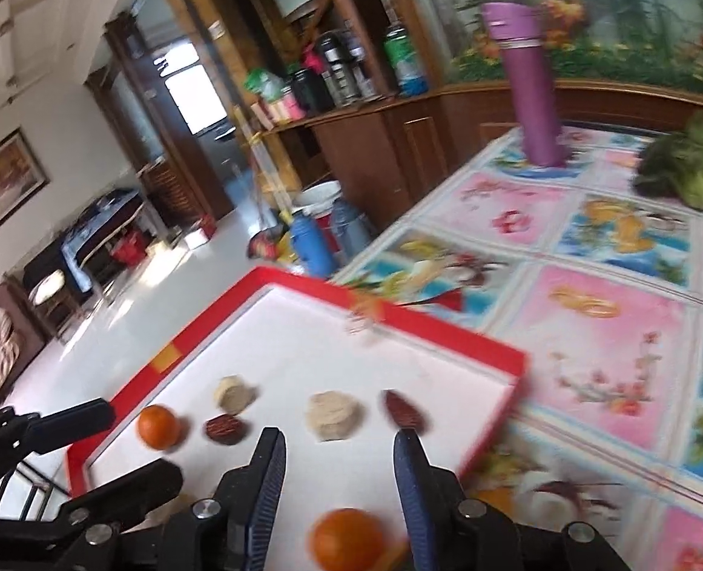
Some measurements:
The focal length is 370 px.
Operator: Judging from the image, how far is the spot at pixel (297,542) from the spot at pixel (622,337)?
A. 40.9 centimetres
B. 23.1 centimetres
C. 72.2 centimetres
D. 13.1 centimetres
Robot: B
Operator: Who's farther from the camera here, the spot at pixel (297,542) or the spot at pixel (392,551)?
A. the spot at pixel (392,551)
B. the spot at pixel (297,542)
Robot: B
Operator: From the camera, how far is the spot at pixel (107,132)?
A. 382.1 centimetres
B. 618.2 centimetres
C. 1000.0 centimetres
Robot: A
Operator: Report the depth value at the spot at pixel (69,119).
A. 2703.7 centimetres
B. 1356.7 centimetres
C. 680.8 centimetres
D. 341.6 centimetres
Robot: D
